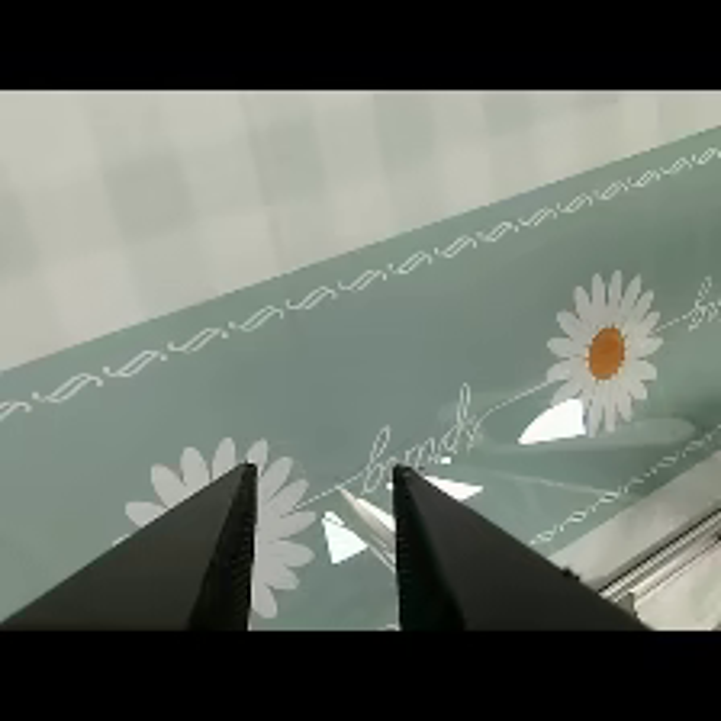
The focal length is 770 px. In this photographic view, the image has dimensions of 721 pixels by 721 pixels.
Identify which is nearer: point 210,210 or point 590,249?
point 210,210

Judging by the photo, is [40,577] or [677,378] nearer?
[40,577]

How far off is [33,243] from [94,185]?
39mm

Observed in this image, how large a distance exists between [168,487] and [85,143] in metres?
0.176

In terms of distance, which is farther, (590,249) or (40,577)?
(590,249)

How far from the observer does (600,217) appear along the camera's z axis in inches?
21.02

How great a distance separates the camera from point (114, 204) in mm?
367

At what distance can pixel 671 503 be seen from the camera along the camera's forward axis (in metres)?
0.631

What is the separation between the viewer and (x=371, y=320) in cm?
45.3

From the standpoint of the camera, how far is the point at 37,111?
0.343 metres

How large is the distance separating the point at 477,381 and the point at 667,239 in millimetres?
199

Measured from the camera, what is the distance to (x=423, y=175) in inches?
17.82

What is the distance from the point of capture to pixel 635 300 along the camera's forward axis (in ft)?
1.862

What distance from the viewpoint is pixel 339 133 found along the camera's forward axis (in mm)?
420

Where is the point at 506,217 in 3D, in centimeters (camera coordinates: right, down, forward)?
(10.9, -9.9, 49.1)

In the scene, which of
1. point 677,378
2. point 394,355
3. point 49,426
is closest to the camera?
point 49,426

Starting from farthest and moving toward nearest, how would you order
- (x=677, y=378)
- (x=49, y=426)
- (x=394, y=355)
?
1. (x=677, y=378)
2. (x=394, y=355)
3. (x=49, y=426)

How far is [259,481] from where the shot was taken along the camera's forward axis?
0.433 metres

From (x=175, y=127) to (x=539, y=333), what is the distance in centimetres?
27.7

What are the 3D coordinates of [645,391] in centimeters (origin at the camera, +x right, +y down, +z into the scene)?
(23.6, 1.4, 59.1)

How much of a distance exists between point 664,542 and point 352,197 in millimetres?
408

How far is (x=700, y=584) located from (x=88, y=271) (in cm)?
57.7

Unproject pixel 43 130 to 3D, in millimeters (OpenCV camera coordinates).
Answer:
(-131, -109, 345)
